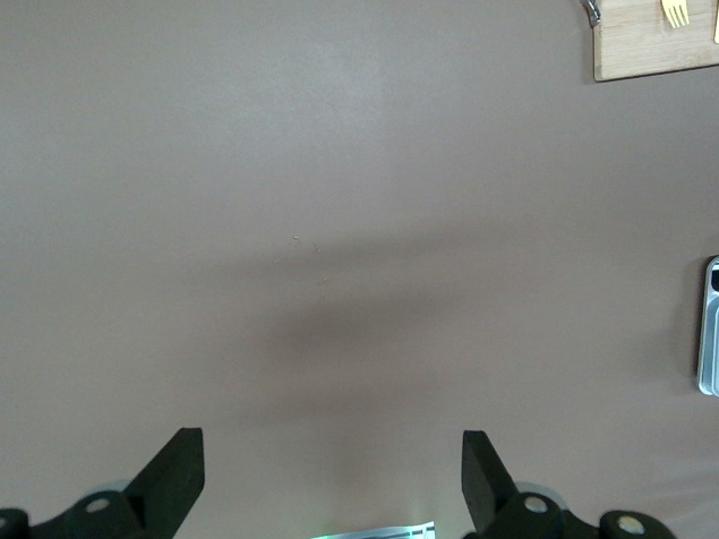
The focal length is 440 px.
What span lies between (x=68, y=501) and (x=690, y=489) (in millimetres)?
941

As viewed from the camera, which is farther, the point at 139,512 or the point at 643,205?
the point at 643,205

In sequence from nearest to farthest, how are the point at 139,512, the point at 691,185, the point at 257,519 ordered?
the point at 139,512
the point at 691,185
the point at 257,519

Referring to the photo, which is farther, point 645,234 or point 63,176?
point 645,234

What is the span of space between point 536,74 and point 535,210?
0.520 ft

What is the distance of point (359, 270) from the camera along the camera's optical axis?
559 millimetres

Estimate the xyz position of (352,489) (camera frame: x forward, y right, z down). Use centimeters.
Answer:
(64.7, -1.0, 32.8)

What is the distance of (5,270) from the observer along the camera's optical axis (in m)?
0.539

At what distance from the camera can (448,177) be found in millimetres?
534

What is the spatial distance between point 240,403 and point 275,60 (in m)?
0.438

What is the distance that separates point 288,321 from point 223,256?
0.116m

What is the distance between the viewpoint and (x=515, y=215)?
0.549 meters

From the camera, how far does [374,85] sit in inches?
19.77

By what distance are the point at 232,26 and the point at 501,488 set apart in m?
0.519

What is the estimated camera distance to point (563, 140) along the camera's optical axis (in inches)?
20.78

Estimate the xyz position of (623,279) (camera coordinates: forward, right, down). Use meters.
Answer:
(0.578, 0.351, 0.013)

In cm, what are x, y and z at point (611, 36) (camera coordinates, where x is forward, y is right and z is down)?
(49.6, 28.7, -26.5)

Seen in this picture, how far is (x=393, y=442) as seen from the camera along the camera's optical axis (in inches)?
24.72

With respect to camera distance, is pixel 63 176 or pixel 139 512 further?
pixel 63 176

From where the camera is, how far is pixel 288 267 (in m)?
0.554

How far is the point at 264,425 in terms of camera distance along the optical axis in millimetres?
611

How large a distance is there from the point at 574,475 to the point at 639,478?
0.105m

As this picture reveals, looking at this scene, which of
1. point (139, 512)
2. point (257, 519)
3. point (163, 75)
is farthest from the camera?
point (257, 519)
